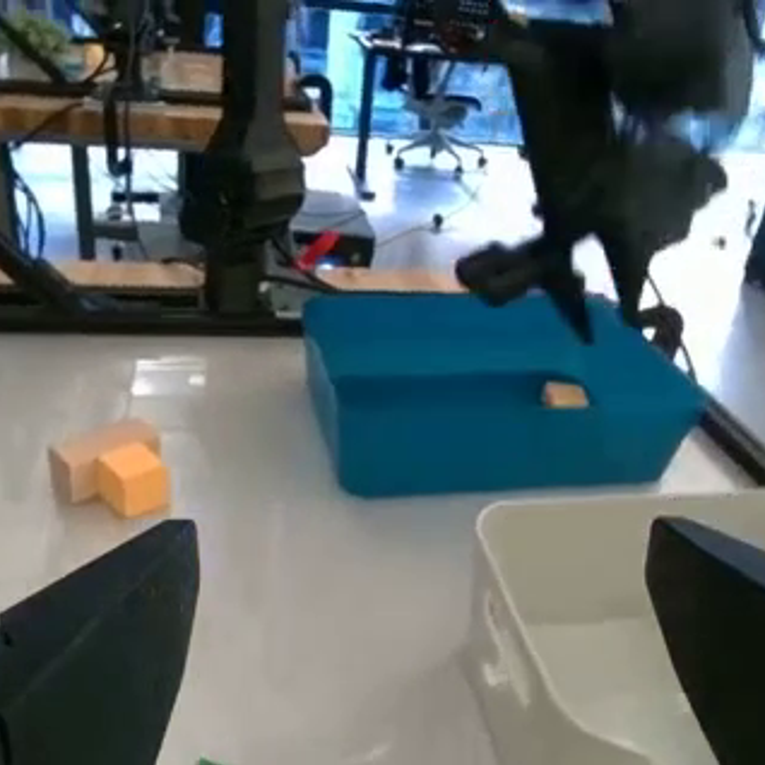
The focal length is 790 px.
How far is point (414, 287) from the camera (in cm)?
80.0
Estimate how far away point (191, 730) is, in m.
0.34
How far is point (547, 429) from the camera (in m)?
0.49
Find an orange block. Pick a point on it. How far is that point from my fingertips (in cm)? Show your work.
Where the fingertips would meet: at (442, 561), depth ≈ 10.9 cm
Orange block: at (128, 467), depth ≈ 45.0 cm
Ahead = object depth − fingertip depth = 45.0 − 10.9 = 34.1 cm
Right of the fingertips ≈ -14.7 cm
Down from the fingertips ≈ 0.4 cm
Straight-line distance = √(ahead² + right² + down²) = √(34.1² + (-14.7)² + 0.4²) = 37.1 cm
